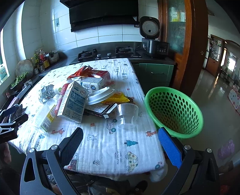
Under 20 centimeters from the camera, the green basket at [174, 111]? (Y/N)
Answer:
N.
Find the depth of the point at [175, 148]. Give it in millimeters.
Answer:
66
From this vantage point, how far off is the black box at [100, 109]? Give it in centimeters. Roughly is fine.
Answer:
25
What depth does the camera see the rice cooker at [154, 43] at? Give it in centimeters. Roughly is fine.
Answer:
70
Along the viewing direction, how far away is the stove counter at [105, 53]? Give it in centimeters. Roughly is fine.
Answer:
98
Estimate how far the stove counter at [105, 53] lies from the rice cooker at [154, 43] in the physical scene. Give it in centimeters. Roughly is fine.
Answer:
57
